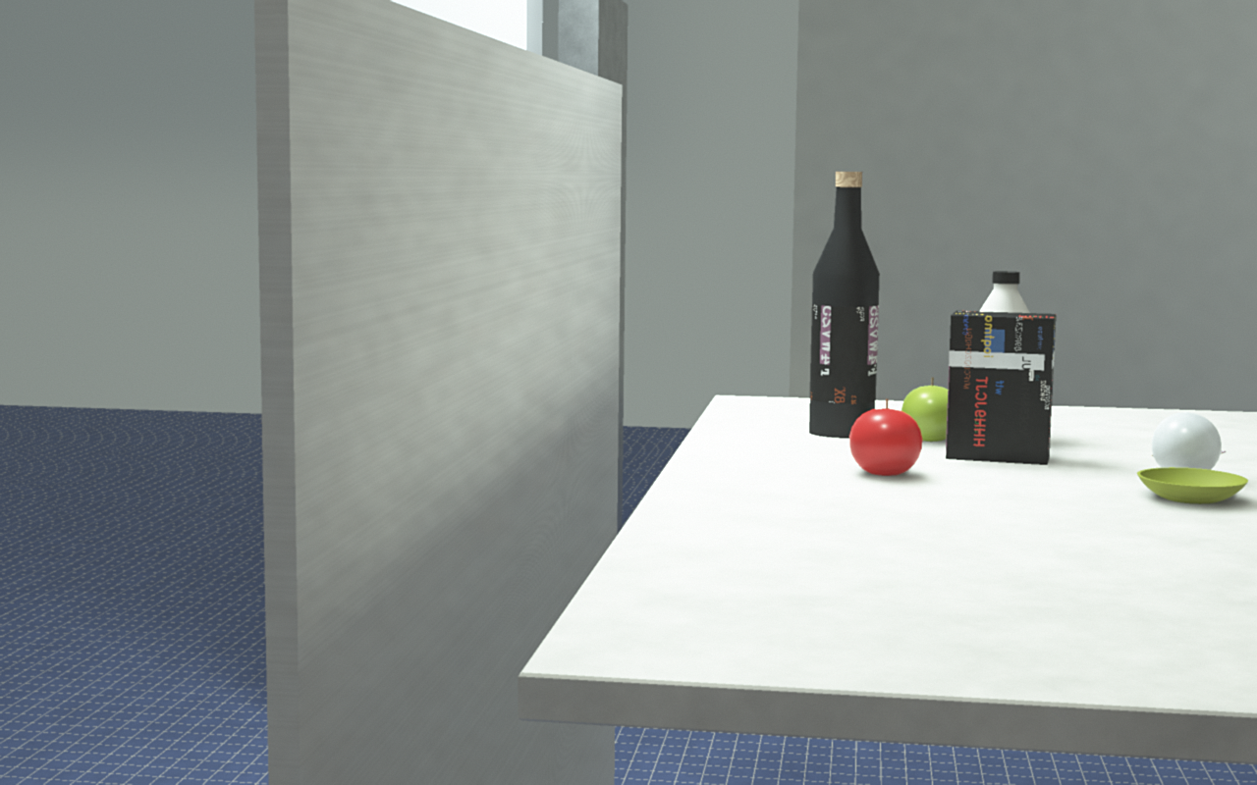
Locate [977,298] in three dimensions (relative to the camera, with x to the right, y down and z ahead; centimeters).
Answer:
(120.2, -32.3, 564.3)

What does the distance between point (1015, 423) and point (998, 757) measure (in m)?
1.22

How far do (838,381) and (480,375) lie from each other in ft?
1.84

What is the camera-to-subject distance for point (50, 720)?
9.454 ft

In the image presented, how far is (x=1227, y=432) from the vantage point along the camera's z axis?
1944 millimetres

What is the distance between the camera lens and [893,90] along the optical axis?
6.04m

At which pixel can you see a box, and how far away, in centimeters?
(1000, 387), 170.9 centimeters

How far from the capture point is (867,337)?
1856 millimetres

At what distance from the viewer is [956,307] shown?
18.866 feet

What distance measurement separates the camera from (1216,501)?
1508 mm

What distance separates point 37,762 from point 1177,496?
1.95m

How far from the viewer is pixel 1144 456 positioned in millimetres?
1765

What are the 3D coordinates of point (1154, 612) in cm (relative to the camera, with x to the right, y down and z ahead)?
(36.3, 15.2, 113.1)

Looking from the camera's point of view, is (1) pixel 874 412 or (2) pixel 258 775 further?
(2) pixel 258 775

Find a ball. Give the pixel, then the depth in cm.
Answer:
[1186,442], 160.3 cm

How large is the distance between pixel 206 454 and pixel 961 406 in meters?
4.25

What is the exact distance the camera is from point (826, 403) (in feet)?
6.12

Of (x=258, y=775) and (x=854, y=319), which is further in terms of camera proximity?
(x=258, y=775)

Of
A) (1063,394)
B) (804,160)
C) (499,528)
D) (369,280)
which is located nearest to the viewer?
(369,280)
